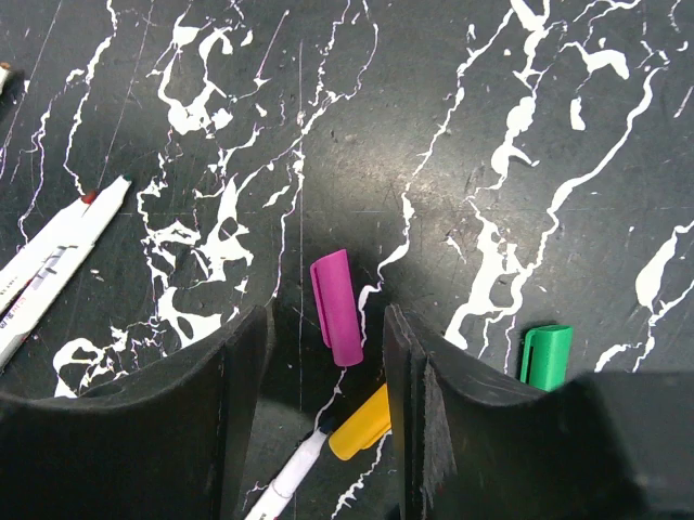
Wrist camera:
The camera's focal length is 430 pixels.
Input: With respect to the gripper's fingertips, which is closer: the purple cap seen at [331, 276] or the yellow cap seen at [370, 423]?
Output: The purple cap.
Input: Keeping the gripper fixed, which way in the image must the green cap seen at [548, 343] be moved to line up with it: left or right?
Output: Left.
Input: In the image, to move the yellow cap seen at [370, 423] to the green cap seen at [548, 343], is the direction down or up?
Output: Up.
